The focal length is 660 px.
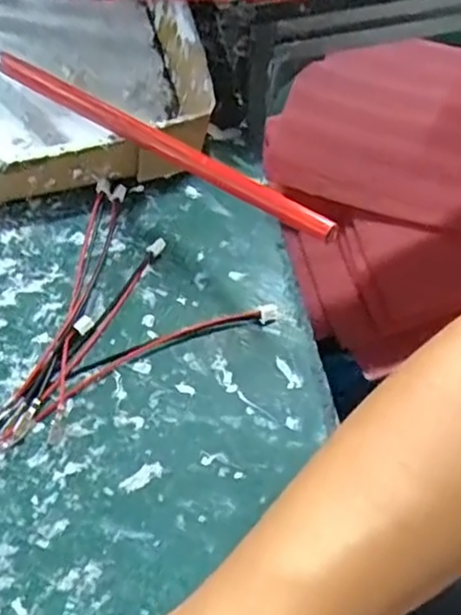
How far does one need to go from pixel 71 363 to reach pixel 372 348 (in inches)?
23.18

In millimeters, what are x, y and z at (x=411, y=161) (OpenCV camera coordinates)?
(252, -202, 933)

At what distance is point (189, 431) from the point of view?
0.287m

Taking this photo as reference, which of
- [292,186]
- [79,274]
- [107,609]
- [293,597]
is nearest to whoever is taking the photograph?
[293,597]

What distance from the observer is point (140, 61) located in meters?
0.378

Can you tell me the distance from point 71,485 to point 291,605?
0.119 meters

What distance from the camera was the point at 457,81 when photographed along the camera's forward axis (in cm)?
93.6

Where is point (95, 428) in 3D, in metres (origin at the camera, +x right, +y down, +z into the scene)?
(-0.060, 0.054, 0.285)

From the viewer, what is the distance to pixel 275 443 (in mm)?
286

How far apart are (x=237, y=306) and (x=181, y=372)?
43 millimetres

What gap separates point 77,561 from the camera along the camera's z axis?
0.858 feet

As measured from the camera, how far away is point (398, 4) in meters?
0.430

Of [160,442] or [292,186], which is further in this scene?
[292,186]

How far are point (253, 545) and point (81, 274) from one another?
6.33 inches

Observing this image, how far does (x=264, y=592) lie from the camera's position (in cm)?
19.5

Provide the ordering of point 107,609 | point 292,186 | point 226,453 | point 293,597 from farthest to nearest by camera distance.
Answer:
point 292,186
point 226,453
point 107,609
point 293,597

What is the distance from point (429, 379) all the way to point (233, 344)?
0.322 feet

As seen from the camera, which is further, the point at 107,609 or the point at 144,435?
the point at 144,435

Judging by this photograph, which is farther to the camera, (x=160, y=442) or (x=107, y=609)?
(x=160, y=442)

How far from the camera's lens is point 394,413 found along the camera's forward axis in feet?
0.752

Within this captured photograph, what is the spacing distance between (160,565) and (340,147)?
0.773m

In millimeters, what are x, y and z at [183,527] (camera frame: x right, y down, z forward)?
(-20, 92, 270)

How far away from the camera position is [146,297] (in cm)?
31.4
